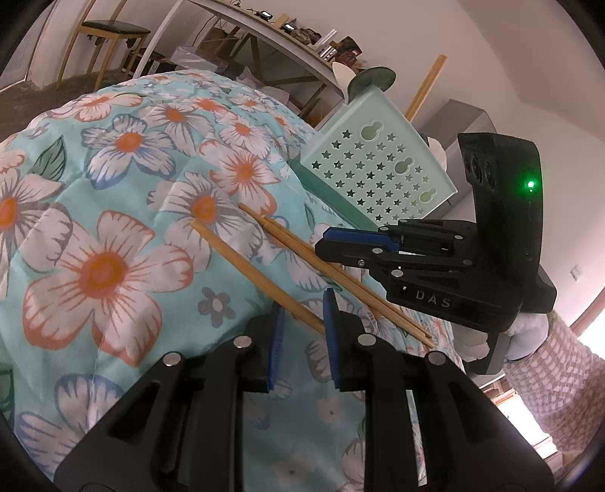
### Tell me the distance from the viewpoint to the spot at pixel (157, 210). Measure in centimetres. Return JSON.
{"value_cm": 9.8}

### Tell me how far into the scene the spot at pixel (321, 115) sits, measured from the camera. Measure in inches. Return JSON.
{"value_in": 73.5}

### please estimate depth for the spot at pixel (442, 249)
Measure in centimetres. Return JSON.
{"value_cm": 15.4}

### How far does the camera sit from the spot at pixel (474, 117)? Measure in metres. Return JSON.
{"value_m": 1.443}

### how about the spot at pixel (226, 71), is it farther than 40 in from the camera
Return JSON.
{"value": true}

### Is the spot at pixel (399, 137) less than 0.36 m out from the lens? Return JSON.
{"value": true}

